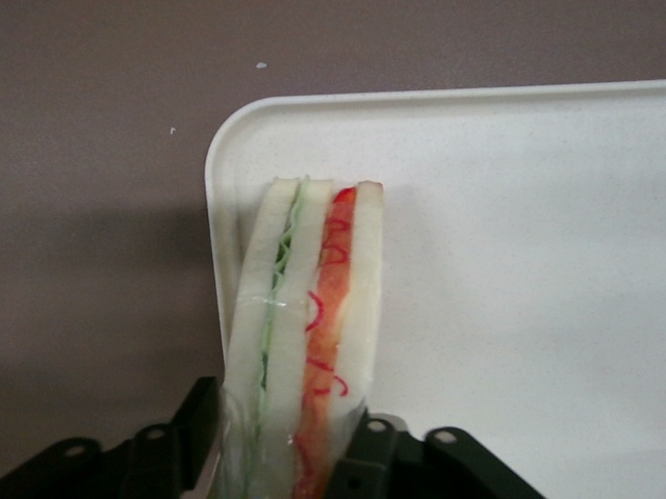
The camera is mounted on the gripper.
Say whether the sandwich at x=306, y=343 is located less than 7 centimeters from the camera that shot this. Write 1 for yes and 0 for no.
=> 0
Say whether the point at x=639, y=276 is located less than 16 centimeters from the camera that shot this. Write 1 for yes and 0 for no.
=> 0
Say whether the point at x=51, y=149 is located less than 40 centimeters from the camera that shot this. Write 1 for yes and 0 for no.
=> 1
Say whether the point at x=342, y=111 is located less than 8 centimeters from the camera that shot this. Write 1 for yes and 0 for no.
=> 0
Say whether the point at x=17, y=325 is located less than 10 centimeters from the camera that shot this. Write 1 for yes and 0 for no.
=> 0
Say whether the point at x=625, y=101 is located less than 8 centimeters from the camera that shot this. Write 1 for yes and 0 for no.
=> 0
